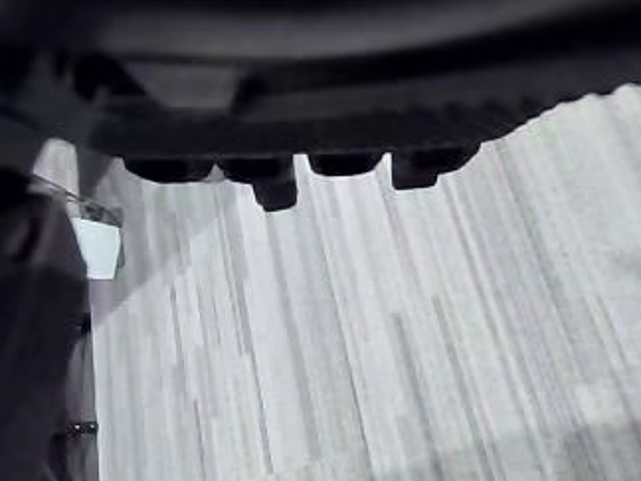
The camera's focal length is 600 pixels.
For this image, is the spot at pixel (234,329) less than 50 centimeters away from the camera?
No
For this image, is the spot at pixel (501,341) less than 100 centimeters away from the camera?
Yes
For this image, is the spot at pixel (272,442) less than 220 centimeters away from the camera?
Yes
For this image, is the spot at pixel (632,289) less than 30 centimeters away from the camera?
No
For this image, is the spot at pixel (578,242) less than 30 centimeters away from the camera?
No
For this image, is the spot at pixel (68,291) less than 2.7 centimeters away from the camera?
No
